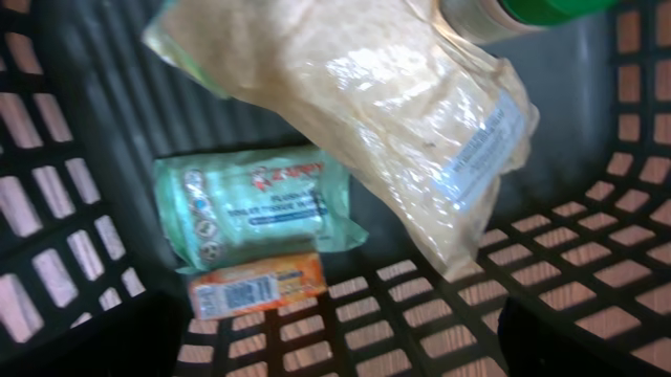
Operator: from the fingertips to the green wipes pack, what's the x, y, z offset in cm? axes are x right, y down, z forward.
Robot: (-5.0, -2.5, 11.8)
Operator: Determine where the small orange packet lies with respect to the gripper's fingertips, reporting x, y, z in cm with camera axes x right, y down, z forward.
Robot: (-4.3, 2.1, 9.8)
